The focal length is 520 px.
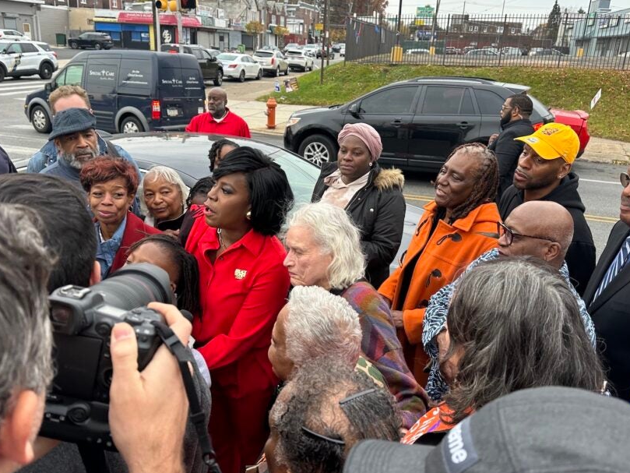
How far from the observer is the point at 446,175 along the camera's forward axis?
9.72 feet

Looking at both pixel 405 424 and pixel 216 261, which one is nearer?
pixel 405 424

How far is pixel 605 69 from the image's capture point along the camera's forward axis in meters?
17.6

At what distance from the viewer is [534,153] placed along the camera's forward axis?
337 centimetres

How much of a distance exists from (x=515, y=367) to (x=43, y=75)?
29268mm

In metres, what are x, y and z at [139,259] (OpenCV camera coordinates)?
(-0.83, 0.11, 2.45)

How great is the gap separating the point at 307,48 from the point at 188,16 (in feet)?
35.0

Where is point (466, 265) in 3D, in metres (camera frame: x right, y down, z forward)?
(0.82, 0.16, 2.80)

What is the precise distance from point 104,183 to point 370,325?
1752 mm

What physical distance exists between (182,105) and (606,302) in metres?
10.3

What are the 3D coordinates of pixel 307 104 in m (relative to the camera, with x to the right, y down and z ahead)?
(-0.28, -4.76, 18.91)

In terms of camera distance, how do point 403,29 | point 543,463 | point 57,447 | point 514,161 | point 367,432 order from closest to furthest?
1. point 543,463
2. point 57,447
3. point 367,432
4. point 514,161
5. point 403,29

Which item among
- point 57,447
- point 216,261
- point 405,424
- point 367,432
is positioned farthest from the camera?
point 216,261

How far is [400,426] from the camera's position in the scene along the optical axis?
1.52 metres

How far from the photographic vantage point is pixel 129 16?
4421 cm

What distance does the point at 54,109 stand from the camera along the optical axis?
436cm

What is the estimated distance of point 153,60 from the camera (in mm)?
10977

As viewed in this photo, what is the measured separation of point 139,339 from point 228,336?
143 cm

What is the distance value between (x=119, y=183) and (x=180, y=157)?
2091mm

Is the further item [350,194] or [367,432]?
[350,194]

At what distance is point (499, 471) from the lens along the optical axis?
770 mm

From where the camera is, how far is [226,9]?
228 ft
